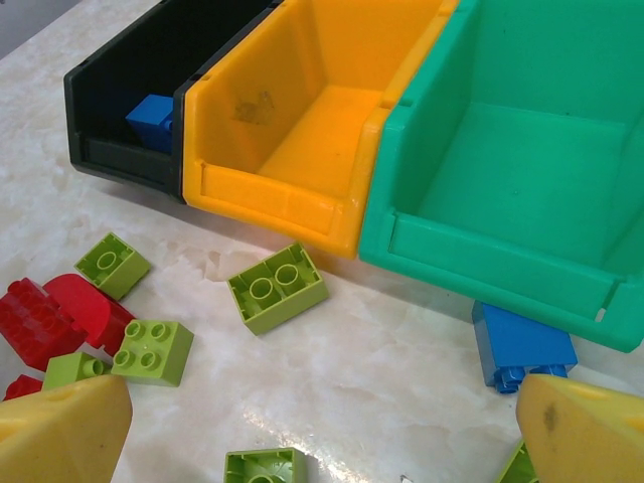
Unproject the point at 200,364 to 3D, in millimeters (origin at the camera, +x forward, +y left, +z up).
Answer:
(224, 69, -68)

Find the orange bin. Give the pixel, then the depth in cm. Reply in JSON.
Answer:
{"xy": [303, 132], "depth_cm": 30.7}

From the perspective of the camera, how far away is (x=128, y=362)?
0.21 meters

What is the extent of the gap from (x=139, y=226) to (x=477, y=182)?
241 mm

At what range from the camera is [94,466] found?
8.0 centimetres

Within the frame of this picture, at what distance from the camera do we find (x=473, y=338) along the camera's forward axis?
7.95 inches

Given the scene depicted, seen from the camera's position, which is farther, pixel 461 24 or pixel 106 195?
pixel 106 195

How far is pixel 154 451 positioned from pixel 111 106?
25.0 centimetres

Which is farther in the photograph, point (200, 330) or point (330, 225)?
point (200, 330)

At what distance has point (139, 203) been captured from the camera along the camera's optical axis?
311mm

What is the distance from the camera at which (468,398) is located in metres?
0.19

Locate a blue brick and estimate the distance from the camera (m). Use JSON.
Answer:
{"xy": [518, 347], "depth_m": 0.165}

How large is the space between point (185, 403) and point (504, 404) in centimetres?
16.2

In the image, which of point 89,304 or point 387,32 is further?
point 387,32

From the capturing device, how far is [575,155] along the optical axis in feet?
0.81

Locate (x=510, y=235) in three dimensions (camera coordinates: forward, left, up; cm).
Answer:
(22.3, -10.7, 0.6)

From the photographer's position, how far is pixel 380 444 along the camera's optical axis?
0.603 feet

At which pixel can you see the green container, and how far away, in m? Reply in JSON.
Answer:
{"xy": [503, 162], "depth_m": 0.253}

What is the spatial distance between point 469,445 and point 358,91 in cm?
26.7

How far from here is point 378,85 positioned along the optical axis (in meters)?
0.32
